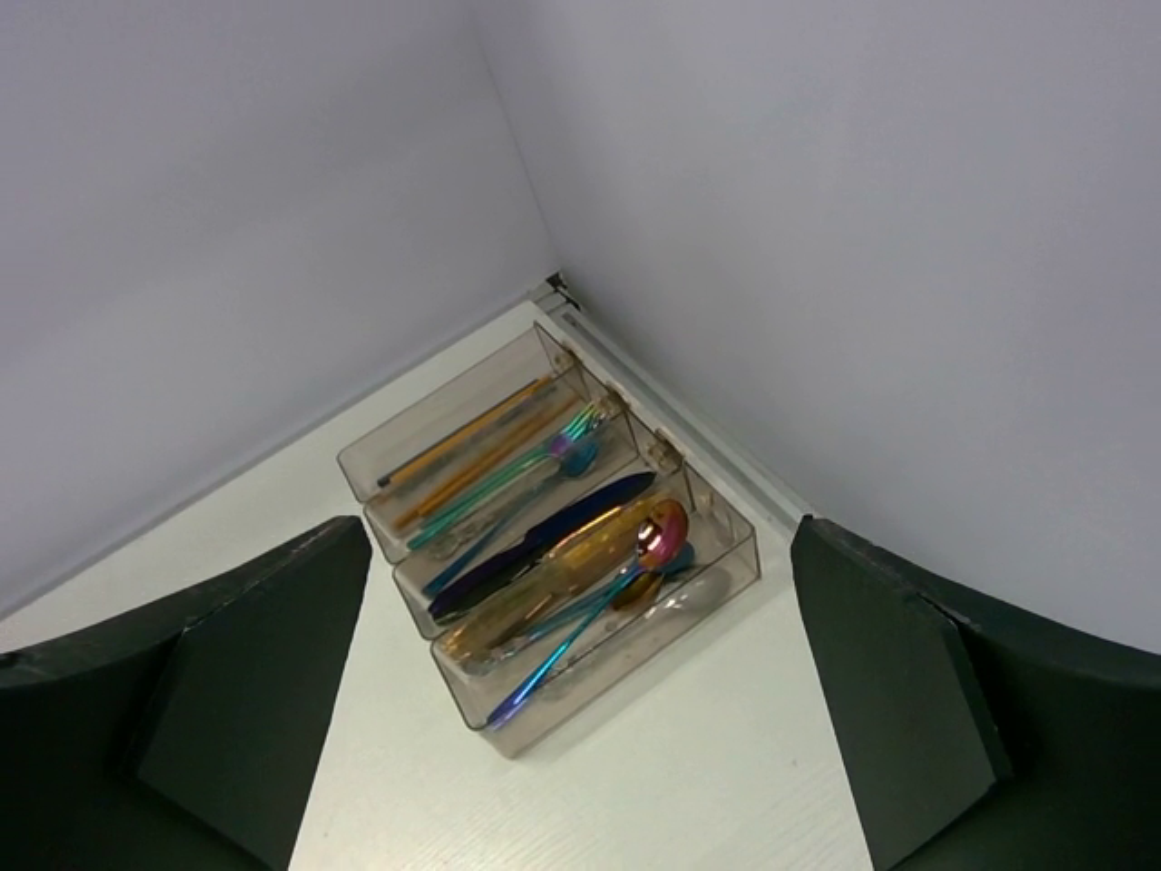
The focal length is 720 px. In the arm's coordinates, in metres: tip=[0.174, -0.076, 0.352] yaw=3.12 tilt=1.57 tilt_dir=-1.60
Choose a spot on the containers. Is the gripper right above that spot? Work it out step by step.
Containers: at (617, 672)
Going straight down, the gripper lands at: (741, 860)
Error right in the image: about -0.069 m
Error up in the image: about 0.121 m
Image right, in the arm's axes = (cos(yaw), sin(yaw)) = (cos(3.12), sin(3.12)) = (-1.000, 0.022)
Image up, in the arm's axes = (-sin(yaw), cos(yaw)) = (-0.022, -1.000)
Move = error right * image right + error up * image up = -0.069 * (-1.000, 0.022) + 0.121 * (-0.022, -1.000) = (0.066, -0.123) m
Target = tip + move = (0.174, -0.076) + (0.066, -0.123) = (0.240, -0.199) m
Distance to move = sqrt(0.066^2 + (-0.123)^2) = 0.140 m
Lined up (within 0.02 m)? 0.140 >= 0.02, so no
